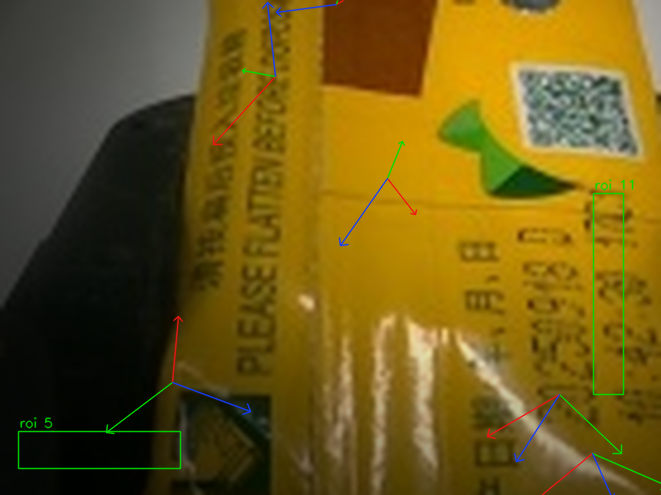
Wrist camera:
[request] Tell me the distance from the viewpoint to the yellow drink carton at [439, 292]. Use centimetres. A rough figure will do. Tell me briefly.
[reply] Approximately 8 cm.
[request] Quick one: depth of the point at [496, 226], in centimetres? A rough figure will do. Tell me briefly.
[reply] It's roughly 8 cm from the lens.
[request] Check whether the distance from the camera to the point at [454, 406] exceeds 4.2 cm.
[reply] yes
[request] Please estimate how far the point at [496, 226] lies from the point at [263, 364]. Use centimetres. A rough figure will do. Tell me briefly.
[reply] About 2 cm, straight-line.
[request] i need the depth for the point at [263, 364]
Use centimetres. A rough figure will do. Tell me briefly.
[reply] The camera is 8 cm from the point at [263, 364].
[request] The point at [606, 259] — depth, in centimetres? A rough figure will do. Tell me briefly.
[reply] The depth is 8 cm.
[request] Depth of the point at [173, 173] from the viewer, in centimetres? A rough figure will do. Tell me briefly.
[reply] Around 9 cm.
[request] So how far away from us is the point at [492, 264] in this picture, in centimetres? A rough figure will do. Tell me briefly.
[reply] I'd estimate 8 cm.
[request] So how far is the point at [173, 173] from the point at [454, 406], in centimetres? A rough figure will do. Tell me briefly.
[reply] Close to 3 cm.
